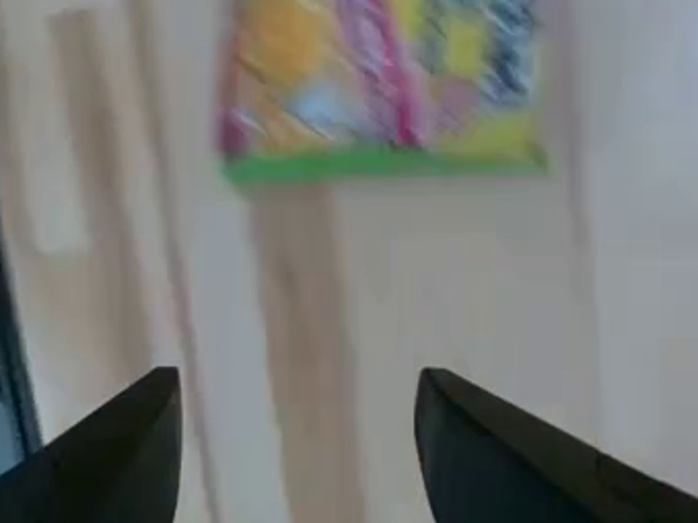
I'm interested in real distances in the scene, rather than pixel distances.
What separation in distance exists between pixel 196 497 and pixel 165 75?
20.7 centimetres

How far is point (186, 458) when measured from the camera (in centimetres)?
32.3

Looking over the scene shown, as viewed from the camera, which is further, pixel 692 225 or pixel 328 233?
pixel 328 233

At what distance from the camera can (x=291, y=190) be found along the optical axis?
28.7 centimetres

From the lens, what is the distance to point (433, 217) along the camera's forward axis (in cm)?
27.4

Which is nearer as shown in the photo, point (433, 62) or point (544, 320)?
point (433, 62)

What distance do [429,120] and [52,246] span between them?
204mm

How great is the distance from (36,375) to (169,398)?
0.293 m

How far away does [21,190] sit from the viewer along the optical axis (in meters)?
0.321

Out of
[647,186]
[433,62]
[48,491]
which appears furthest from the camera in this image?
[647,186]

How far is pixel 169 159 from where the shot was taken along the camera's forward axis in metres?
0.298

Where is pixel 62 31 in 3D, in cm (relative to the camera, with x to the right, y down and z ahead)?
(-13.6, -10.9, 30.0)

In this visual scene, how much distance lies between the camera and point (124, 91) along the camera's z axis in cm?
29.8

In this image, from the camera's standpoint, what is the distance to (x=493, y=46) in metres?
0.221

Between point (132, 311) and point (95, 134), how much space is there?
0.088 meters

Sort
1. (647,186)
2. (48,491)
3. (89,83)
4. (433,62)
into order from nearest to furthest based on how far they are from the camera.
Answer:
1. (48,491)
2. (433,62)
3. (647,186)
4. (89,83)

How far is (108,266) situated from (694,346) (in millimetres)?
251

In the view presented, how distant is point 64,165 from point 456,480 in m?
0.281

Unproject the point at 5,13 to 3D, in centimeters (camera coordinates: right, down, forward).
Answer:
(-16.8, -12.2, 30.5)

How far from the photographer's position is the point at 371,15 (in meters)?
0.228

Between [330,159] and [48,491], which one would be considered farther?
[330,159]

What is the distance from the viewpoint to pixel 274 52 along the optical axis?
239 mm

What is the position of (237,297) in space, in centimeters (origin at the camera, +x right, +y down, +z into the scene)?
(-5.2, 1.7, 30.1)
